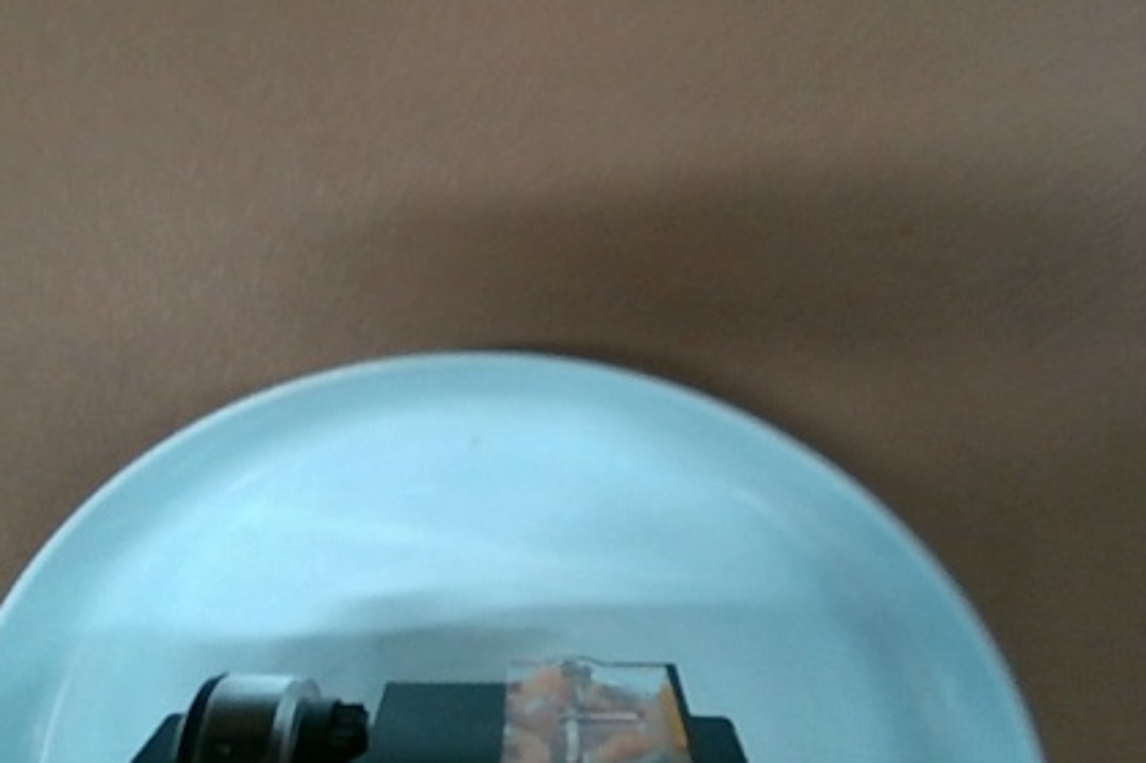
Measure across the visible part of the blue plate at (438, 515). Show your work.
Physical size ≈ 15.8 cm
Edges: (3, 609), (990, 644)
Apparent size = sqrt((990 - 3)^2 + (644 - 609)^2) = 988 px
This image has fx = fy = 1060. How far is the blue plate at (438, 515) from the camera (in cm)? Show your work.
Distance = focal length * physical size / apparent size = 1060 * 15.8 / 988 = 17.0 cm
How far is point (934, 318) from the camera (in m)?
0.176
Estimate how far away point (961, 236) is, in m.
0.175
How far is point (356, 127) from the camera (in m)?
0.177
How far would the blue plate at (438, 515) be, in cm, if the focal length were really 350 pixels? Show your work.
Distance = focal length * physical size / apparent size = 350 * 15.8 / 988 = 5.6 cm
